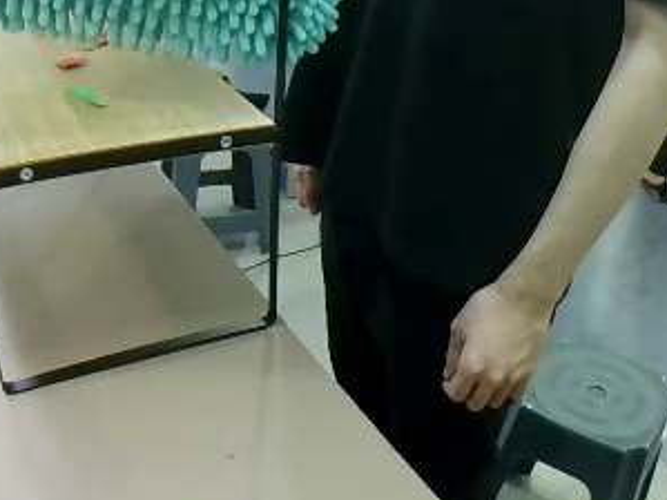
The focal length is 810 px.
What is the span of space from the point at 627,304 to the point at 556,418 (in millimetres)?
1268

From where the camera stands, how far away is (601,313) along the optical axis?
2290 millimetres

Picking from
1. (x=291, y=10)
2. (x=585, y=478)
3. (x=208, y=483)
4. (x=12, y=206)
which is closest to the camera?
(x=208, y=483)

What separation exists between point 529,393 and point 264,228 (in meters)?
1.350

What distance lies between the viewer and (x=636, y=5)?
1.822 ft

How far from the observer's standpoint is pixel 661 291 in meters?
2.426

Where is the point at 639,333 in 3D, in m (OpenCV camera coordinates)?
(0.889, 0.239, 2.212)

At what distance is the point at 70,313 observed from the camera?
0.607 meters

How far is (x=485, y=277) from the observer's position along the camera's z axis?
2.351ft

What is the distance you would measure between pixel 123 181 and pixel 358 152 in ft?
0.812

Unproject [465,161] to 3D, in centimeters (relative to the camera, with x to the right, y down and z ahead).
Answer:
(11.0, -7.5, 66.9)

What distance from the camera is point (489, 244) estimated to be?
27.51 inches

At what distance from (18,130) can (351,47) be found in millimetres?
377

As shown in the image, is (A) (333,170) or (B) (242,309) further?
(A) (333,170)

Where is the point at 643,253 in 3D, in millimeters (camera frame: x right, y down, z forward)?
(1078, 3, 2654)

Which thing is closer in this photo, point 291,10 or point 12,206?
point 291,10

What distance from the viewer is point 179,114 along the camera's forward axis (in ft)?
1.737

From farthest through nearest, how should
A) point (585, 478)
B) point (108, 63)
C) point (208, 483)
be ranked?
point (585, 478), point (108, 63), point (208, 483)

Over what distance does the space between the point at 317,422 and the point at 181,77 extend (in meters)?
0.277

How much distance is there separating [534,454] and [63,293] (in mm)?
863

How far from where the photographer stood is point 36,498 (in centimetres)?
43.9

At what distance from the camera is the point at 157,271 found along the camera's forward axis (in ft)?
2.203

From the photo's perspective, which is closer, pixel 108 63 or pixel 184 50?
pixel 184 50
